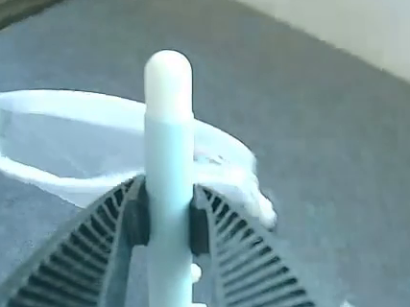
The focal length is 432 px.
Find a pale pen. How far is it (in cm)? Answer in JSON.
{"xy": [168, 148], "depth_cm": 11.9}
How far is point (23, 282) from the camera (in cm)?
8.4
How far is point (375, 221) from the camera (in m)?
0.362
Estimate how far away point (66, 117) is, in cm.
21.3
